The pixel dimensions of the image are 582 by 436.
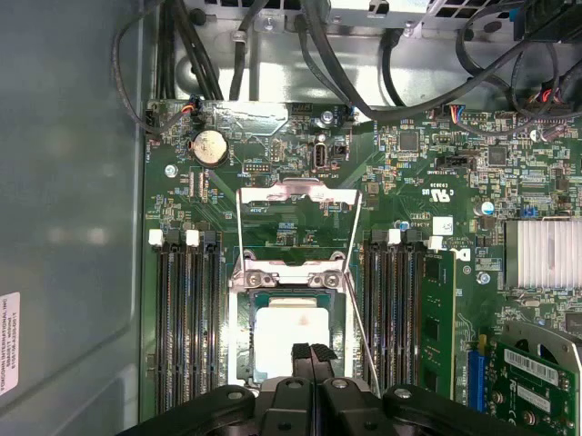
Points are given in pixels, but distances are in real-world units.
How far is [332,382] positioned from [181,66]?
21.2cm

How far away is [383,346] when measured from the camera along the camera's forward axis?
22.0 centimetres

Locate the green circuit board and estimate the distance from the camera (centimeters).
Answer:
[273,146], 22.2 centimeters

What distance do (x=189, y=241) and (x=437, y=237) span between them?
13.9 cm

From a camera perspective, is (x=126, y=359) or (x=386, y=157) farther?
(x=386, y=157)

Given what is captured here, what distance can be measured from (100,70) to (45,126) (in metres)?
0.054

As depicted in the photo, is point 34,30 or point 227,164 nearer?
point 34,30

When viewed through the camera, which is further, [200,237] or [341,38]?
[341,38]

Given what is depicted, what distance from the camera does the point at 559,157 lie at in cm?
23.1

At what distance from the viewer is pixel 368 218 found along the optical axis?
0.733 feet

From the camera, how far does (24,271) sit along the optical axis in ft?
0.384

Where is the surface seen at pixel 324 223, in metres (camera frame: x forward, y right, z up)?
(0.222, 0.022, -0.001)

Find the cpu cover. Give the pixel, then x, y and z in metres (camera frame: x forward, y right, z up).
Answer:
[296,193], at (0.214, 0.005, 0.017)

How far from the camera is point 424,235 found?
0.225m

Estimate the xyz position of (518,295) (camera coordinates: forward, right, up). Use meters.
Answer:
(0.227, 0.146, -0.047)

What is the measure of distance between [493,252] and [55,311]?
23.7 cm

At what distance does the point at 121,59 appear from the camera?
7.42 inches

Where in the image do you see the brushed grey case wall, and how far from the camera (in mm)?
(73, 181), 146 mm

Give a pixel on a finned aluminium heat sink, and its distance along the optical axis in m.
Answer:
(543, 254), 0.218 m

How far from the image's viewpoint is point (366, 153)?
225 millimetres

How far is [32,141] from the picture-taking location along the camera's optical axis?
0.395 ft

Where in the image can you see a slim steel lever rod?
(362, 331)
